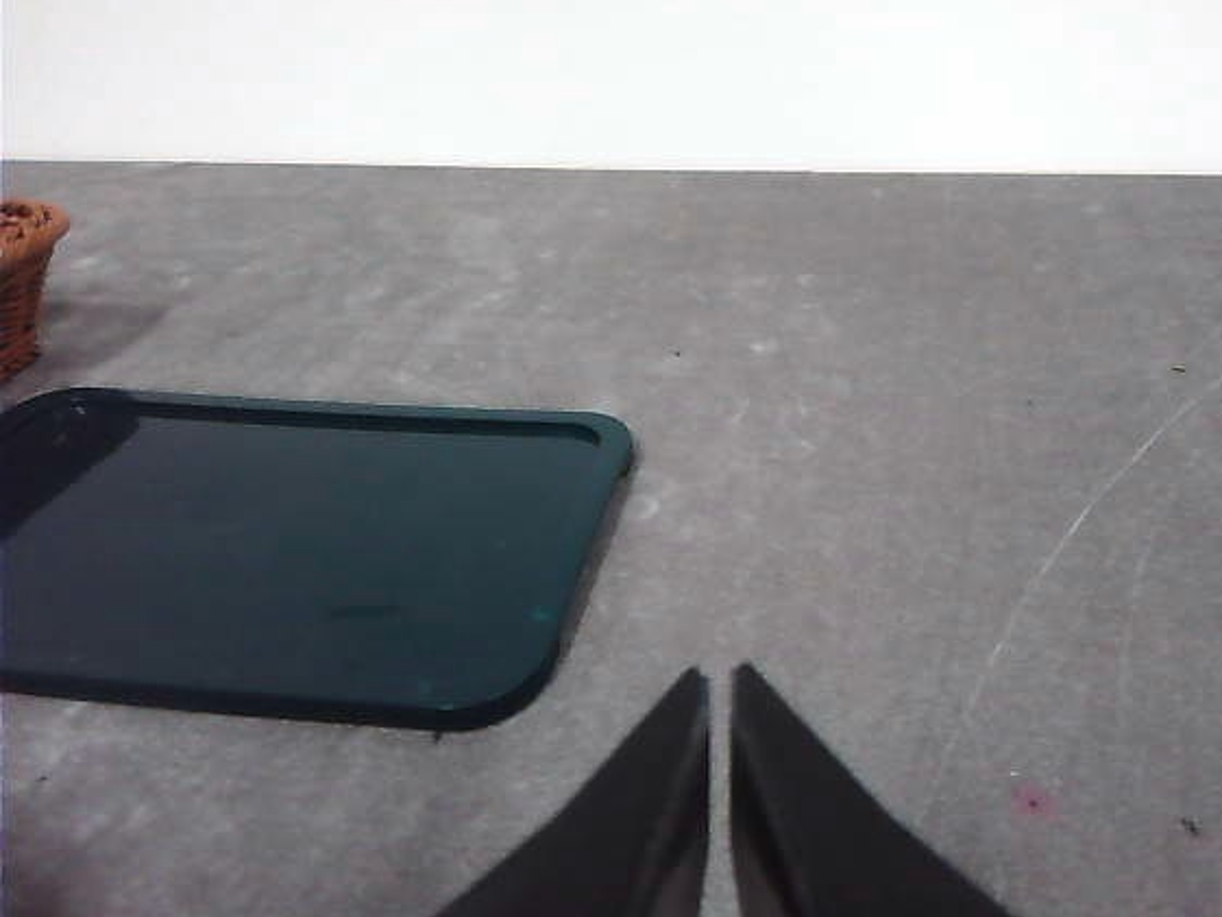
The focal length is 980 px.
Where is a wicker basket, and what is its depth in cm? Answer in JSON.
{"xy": [31, 225], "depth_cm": 44.7}
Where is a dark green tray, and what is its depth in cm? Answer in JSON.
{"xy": [273, 558], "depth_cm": 33.4}
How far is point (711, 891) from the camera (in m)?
0.229
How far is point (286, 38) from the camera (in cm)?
69.1
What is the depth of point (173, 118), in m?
0.732
